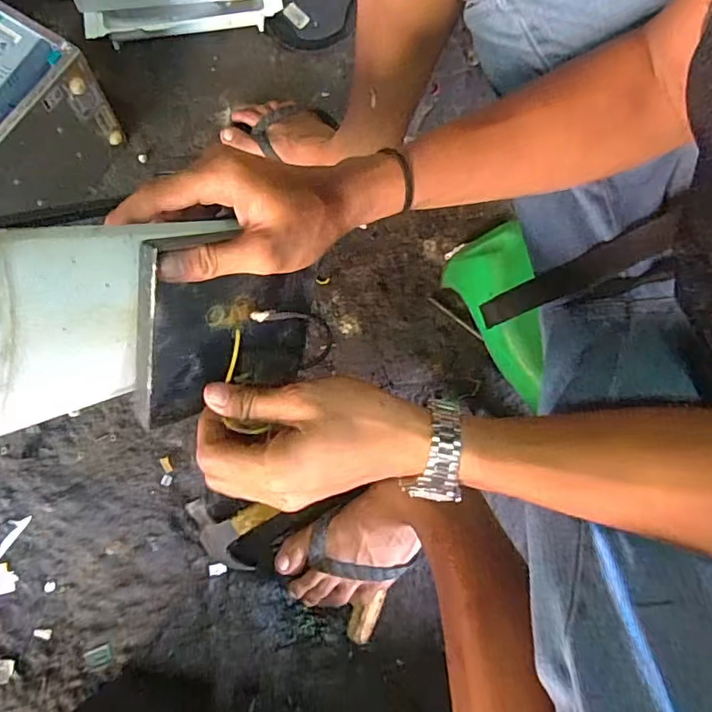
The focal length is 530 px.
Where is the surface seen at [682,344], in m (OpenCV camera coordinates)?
(0.206, -0.012, 0.377)

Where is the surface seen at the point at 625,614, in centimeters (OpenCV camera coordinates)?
(13.1, 12.5, 30.8)

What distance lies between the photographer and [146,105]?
67.7 centimetres

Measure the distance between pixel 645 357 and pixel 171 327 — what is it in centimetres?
31.3

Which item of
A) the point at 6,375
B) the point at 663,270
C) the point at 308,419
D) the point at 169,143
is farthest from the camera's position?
the point at 169,143

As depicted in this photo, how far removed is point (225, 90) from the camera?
0.710 metres

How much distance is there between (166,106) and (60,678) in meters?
0.716

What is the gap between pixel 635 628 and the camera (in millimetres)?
302

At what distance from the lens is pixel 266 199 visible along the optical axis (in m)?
0.288

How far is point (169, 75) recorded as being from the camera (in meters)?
0.687

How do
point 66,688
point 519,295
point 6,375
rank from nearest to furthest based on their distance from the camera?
point 6,375
point 519,295
point 66,688

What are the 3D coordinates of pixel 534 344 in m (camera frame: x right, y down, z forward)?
(0.168, -0.018, 0.551)

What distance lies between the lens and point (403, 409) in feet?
1.062

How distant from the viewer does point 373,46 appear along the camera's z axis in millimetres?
474

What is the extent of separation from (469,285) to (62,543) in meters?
0.564

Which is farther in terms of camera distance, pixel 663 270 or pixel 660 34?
pixel 663 270

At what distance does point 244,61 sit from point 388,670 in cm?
80.0

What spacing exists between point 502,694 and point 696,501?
0.155 meters

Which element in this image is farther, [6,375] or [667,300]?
[667,300]

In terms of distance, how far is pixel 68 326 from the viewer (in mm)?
260

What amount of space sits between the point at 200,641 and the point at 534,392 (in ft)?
1.508

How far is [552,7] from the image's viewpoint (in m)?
0.359
